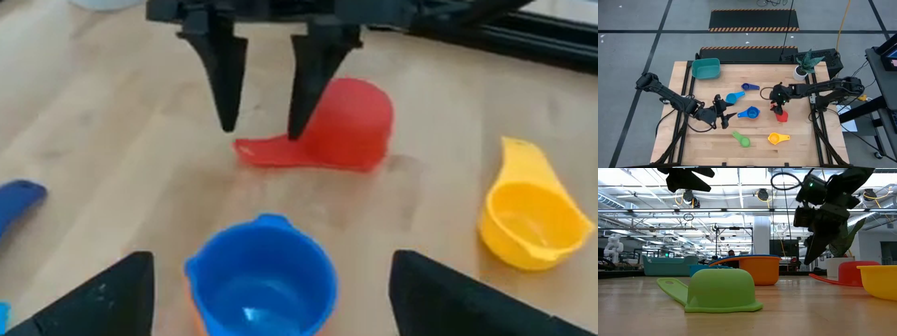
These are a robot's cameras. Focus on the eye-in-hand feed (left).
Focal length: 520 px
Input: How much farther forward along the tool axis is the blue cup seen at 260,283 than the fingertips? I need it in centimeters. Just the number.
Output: 19.9
